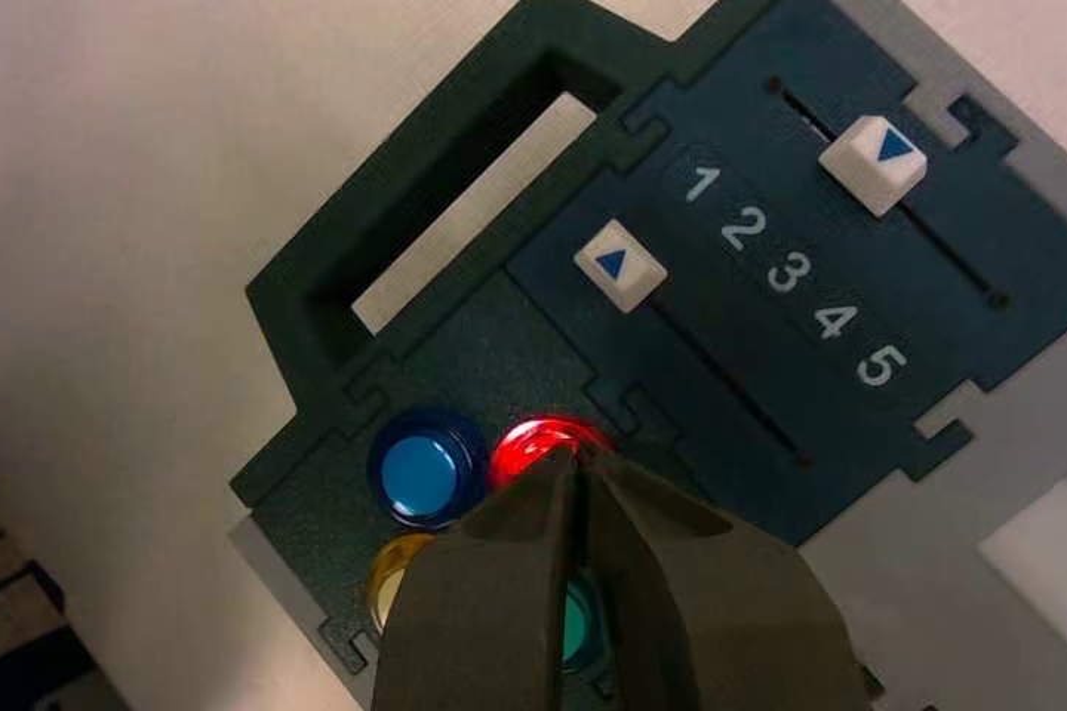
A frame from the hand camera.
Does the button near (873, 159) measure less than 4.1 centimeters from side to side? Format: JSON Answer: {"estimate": true}
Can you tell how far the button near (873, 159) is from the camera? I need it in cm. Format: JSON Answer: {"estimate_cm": 13.1}
